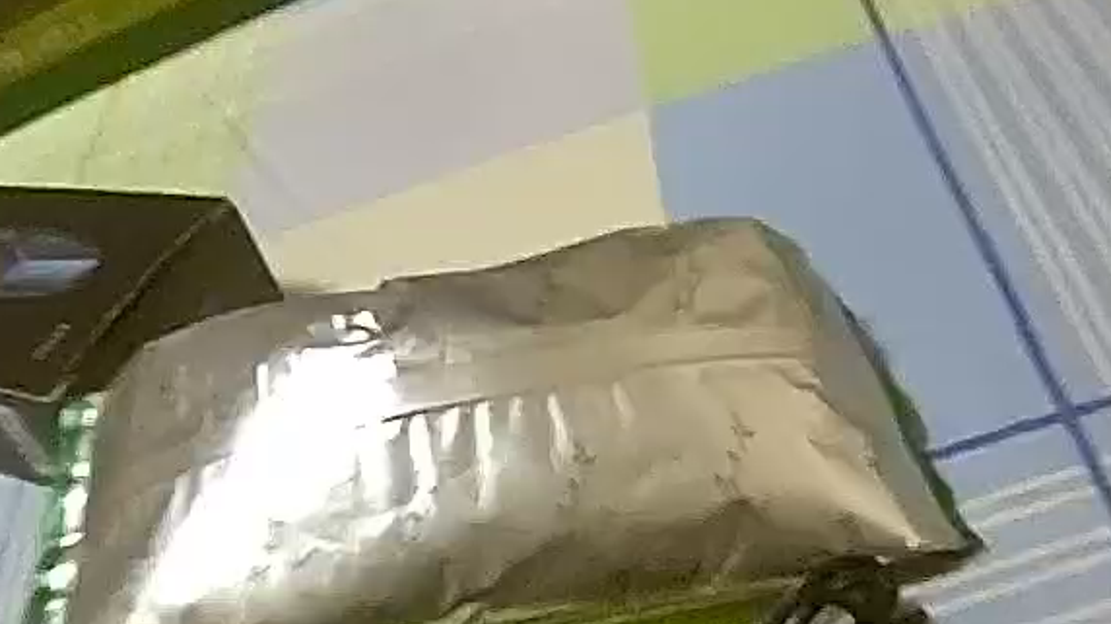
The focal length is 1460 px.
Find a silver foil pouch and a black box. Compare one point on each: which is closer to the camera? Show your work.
Silver foil pouch: pixel (329, 492), depth ≈ 28.7 cm
Black box: pixel (28, 300), depth ≈ 38.6 cm
Comparison: 28.7 < 38.6
Closer to the camera: silver foil pouch
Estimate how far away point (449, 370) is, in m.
0.29
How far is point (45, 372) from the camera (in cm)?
35.8
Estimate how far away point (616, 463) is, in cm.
28.2
